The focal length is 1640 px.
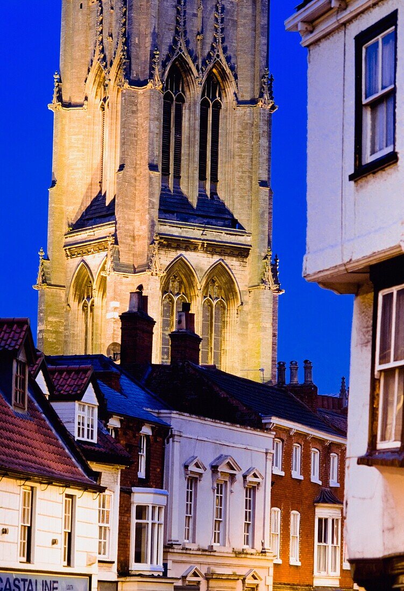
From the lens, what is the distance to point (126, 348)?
55750 mm

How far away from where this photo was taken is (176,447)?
45719 millimetres

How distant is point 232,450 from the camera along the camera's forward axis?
1948 inches

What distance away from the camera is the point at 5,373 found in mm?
31594

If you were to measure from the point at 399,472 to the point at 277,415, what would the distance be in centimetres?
3767

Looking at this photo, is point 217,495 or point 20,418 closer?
point 20,418

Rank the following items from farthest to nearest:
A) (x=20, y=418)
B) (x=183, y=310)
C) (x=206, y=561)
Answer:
(x=183, y=310) → (x=206, y=561) → (x=20, y=418)

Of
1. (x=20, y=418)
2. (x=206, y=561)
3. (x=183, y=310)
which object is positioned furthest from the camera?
(x=183, y=310)

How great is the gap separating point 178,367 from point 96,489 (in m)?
20.6

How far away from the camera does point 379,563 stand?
1838 cm

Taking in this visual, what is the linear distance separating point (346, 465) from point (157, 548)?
24.9 metres

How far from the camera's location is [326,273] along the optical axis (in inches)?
762

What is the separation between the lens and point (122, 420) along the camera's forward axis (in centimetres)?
4228

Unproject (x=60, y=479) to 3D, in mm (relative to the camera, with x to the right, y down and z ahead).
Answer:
(-2753, 3585, 31953)

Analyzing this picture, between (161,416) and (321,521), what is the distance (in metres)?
12.1

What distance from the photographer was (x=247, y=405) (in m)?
53.4

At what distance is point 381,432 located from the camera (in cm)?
1830

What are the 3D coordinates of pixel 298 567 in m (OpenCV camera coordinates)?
(3.16, 8.90, 53.66)

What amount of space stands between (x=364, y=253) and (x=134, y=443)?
2517 centimetres

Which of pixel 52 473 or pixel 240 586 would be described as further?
pixel 240 586

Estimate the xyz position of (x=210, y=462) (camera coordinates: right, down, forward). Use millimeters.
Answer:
(236, 4895, 47969)

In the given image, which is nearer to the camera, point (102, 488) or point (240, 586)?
point (102, 488)

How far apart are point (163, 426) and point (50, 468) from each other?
13143mm
